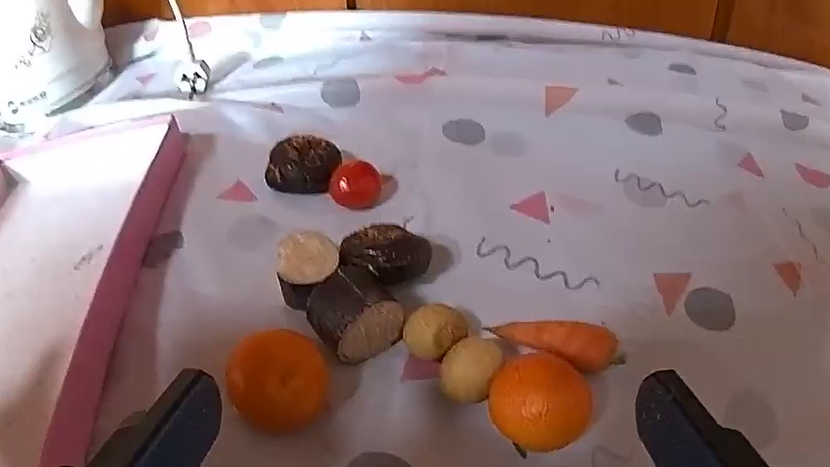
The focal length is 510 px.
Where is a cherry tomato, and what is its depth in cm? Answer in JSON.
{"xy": [356, 186], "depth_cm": 28.5}
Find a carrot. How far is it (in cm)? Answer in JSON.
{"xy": [583, 343], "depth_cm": 20.1}
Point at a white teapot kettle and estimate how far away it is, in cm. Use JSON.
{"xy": [39, 21], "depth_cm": 36.0}
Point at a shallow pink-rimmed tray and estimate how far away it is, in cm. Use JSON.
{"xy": [44, 242], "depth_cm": 26.5}
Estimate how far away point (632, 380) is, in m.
0.20
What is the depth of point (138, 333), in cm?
21.6
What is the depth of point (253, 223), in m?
0.28
